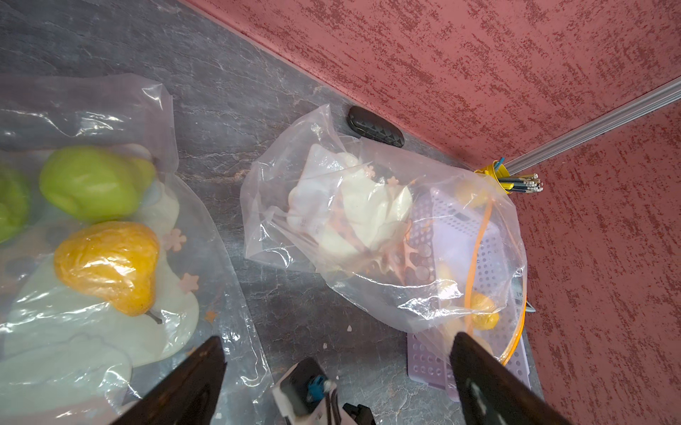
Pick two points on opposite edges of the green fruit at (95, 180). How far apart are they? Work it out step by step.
Actual span ~ 7.0 cm
Edge pixels: (85, 220), (104, 149)
Span in pixels = sqrt((104 - 85)**2 + (220 - 149)**2) = 73 px
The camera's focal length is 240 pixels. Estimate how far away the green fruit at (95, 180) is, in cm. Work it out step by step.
Depth = focal length * actual span / span in pixels = 240 * 7.0 / 73 = 23.0 cm
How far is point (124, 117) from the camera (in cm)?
30.4
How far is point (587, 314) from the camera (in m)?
0.617
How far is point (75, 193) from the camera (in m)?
0.224
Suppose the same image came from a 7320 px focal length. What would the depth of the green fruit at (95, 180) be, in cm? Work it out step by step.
Depth = focal length * actual span / span in pixels = 7320 * 7.0 / 73 = 701.9 cm
